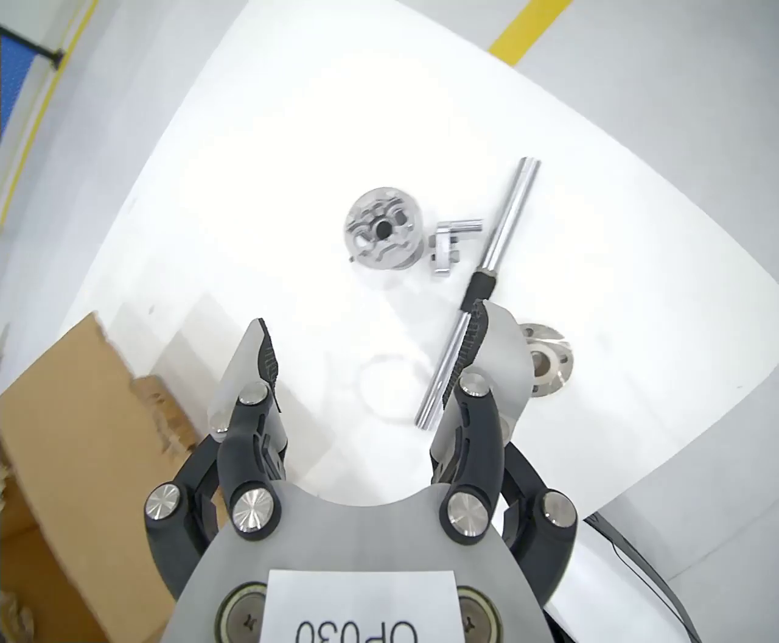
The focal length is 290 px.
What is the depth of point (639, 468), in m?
0.19
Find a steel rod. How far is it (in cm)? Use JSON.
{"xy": [504, 214], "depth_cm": 22.5}
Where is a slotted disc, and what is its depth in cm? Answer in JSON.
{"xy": [384, 228], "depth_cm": 20.4}
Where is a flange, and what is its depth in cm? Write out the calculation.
Position in the image: (550, 360)
Edge pixels: (543, 324), (555, 390)
Size in pixels = sqrt((555 - 543)**2 + (390 - 324)**2) = 67 px
True size ~ 5.0 cm
Distance from the camera = focal length * true size / size in pixels = 290 * 5.0 / 67 = 21.6 cm
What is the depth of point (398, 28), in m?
0.26
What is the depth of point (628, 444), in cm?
19.7
